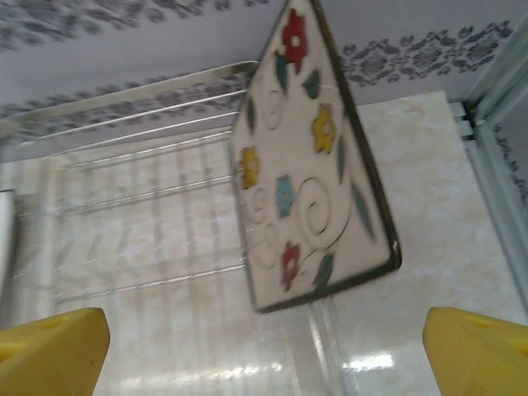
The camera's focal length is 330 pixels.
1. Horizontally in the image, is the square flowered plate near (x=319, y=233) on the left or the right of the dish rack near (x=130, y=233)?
Right
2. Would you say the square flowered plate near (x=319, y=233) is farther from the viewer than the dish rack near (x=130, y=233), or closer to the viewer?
Closer
